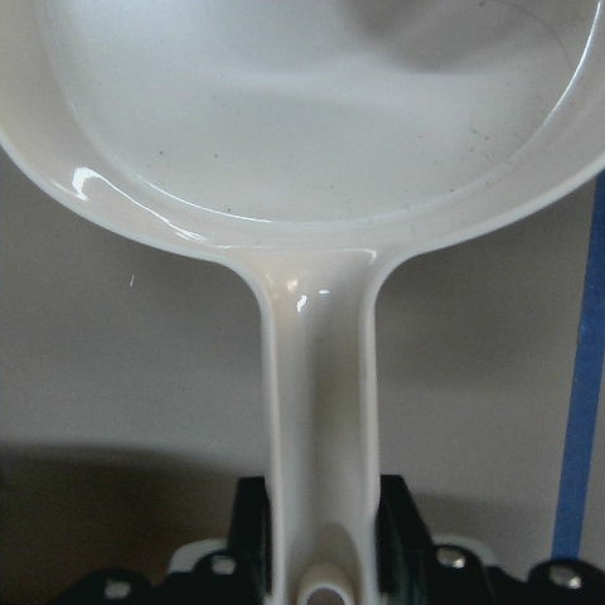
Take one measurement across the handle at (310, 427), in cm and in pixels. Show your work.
Real size: about 2.9 cm
Edges: (269, 427), (376, 427)
Size in the image = 376 - 269 = 107 px
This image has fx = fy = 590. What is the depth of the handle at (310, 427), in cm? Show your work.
Depth = focal length * real size / size in the image = 590 * 2.9 / 107 = 16.0 cm
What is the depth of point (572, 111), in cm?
18.9
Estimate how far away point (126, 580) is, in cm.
10.7
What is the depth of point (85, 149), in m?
0.200
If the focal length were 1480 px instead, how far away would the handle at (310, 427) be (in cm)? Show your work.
Depth = focal length * real size / size in the image = 1480 * 2.9 / 107 = 40.1 cm
